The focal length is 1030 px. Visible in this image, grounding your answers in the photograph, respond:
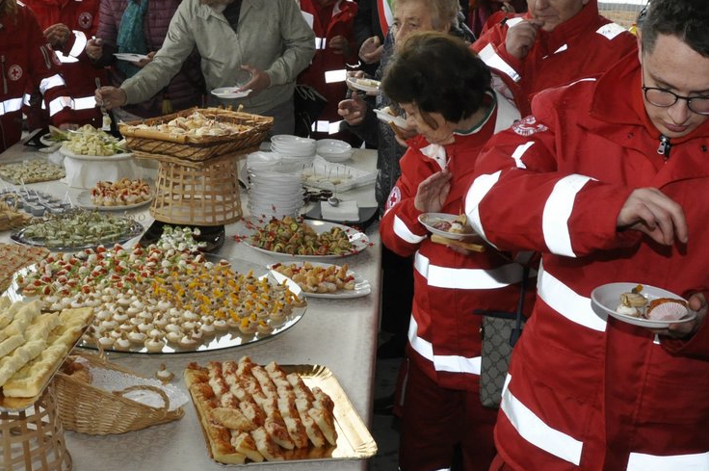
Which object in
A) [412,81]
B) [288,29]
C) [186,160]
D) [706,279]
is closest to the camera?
[706,279]

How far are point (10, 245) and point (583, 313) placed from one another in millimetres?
2473

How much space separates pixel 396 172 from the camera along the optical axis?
4.73 meters

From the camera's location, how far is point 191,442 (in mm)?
2814

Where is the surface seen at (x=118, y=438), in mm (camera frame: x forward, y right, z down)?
(2786, -648, 560)

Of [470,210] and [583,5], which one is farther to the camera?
[583,5]

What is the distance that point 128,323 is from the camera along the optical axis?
3275mm

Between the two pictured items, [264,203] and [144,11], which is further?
[144,11]

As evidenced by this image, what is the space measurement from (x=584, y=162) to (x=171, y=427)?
1.33 metres

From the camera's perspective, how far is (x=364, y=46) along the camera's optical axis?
20.2ft

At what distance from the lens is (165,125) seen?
178 inches

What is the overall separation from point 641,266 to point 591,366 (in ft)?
0.84

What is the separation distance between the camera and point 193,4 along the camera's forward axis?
567 centimetres

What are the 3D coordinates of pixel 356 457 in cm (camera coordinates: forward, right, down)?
(279, 0, 60)

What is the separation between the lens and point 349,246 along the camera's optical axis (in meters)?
4.40

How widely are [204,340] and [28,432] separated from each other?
0.95 metres

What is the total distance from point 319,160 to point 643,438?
11.2 feet

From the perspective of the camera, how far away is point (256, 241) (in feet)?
14.3

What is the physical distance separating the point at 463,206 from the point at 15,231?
2085mm

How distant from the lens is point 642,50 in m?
2.31

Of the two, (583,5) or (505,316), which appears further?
(583,5)

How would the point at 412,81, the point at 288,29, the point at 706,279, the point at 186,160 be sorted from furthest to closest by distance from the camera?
the point at 288,29 → the point at 186,160 → the point at 412,81 → the point at 706,279

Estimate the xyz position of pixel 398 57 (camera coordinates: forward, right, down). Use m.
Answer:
(3.38, 0.14, -0.58)
